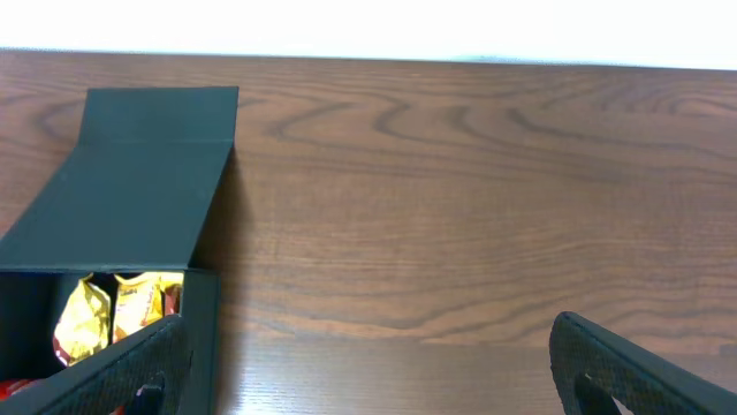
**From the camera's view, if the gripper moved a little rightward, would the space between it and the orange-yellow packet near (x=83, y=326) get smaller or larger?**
Larger.

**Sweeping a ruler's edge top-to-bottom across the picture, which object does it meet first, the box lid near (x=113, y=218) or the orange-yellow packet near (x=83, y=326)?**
The box lid.

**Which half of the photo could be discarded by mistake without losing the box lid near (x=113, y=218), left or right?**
Right.

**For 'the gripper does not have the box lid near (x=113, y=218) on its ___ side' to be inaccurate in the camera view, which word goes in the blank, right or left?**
Left.

